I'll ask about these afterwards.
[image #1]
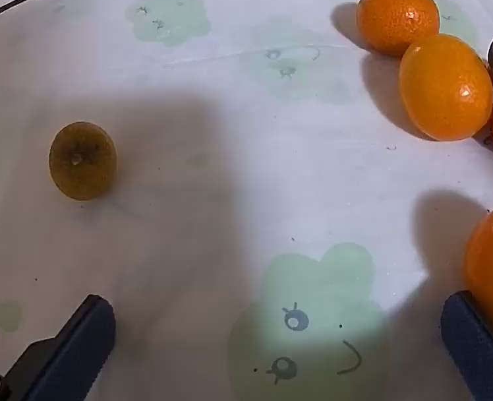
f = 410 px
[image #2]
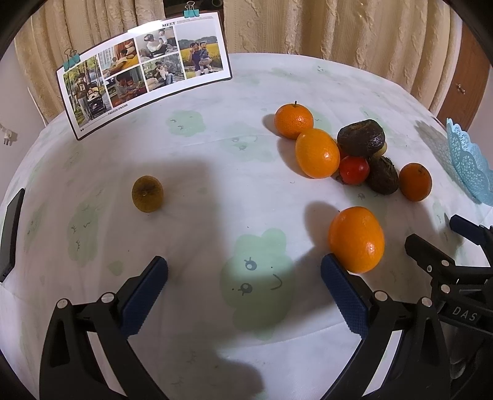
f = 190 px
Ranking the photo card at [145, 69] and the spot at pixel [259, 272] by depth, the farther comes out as the photo card at [145, 69].
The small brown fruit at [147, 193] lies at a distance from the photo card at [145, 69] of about twenty-four centimetres.
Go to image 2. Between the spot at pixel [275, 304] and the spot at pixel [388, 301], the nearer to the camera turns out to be the spot at pixel [388, 301].
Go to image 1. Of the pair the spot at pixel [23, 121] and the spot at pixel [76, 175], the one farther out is the spot at pixel [23, 121].
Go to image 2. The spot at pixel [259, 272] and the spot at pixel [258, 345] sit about five centimetres from each other.
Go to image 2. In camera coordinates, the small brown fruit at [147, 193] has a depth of twelve centimetres.
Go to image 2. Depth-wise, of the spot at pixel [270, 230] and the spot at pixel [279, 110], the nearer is the spot at pixel [270, 230].
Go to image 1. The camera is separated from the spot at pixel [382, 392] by ten centimetres.
